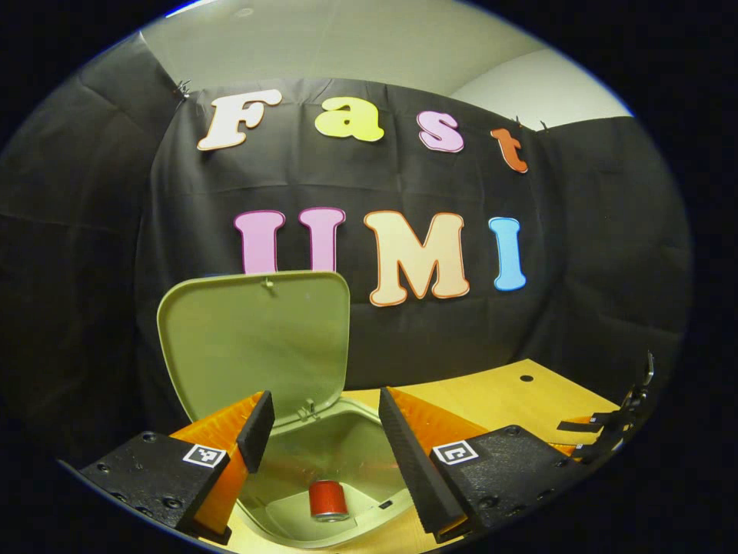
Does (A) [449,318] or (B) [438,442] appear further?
(A) [449,318]

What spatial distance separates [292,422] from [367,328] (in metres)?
0.474

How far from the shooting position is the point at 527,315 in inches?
32.53

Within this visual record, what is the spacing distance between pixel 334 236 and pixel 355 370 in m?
0.446

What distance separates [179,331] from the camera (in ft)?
0.427

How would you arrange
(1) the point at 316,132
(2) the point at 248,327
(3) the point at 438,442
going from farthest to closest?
1. (1) the point at 316,132
2. (2) the point at 248,327
3. (3) the point at 438,442

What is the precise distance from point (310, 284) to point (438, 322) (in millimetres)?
601

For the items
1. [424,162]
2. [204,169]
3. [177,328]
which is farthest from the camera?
[424,162]

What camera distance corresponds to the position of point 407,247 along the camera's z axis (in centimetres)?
68.9

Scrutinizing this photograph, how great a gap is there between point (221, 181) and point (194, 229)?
0.579 ft

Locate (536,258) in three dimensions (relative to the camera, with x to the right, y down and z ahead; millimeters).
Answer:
(682, -87, 820)

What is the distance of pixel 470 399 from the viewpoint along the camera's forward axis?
0.639 metres

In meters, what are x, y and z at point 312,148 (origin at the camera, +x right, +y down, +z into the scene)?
(-0.148, -0.427, 0.617)

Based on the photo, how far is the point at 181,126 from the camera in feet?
1.663

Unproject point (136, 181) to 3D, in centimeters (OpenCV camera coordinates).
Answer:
(-66.2, -33.6, 42.4)

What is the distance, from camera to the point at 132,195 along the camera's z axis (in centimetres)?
42.3

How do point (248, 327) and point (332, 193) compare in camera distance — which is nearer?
point (248, 327)

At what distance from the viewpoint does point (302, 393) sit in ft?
0.729

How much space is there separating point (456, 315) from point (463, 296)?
0.072m

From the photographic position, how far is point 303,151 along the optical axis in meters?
0.611

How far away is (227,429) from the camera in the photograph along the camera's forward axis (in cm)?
7.5

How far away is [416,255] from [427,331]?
0.851 feet

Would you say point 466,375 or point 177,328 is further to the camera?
point 466,375
